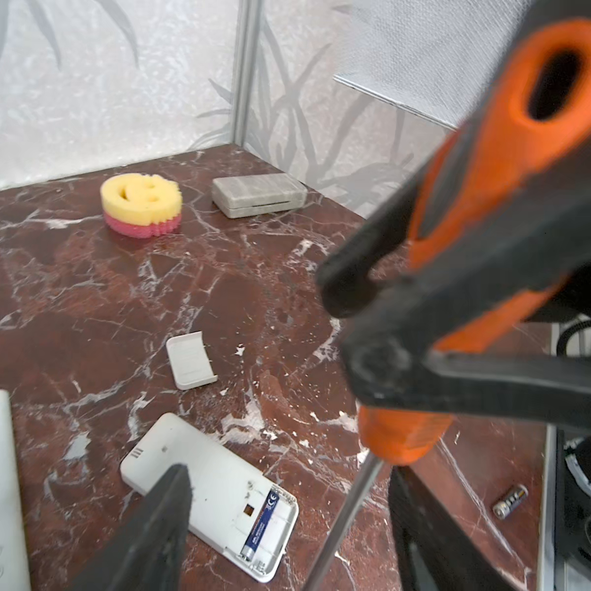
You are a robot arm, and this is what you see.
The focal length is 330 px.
(1) If the white remote control were moved across to the opposite side of the gripper, which way would it go in the image, left or right?
Solution: right
(2) Is the horizontal gap from the small white cover seen at (x=191, y=361) to the left edge bigger than half the image width?
Solution: no
(3) If the gripper moved right, as seen from its wrist camera, would that carry it toward the white remote control?
Solution: no
